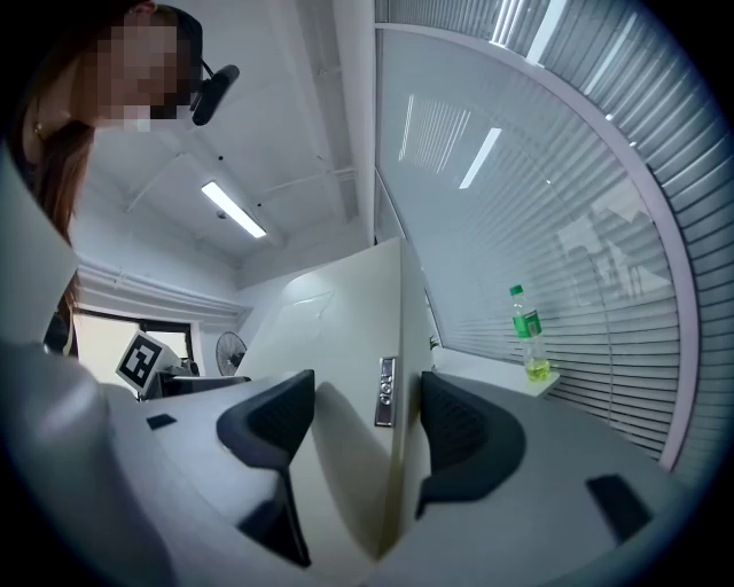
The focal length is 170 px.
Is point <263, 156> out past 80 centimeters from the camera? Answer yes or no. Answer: yes
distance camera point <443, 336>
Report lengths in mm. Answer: 983 millimeters
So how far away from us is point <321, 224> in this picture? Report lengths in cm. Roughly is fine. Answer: 345 centimeters
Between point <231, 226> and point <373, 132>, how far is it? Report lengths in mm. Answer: 2774 millimeters
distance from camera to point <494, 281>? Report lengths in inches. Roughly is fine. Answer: 20 inches
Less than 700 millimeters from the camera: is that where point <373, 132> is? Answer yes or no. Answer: no
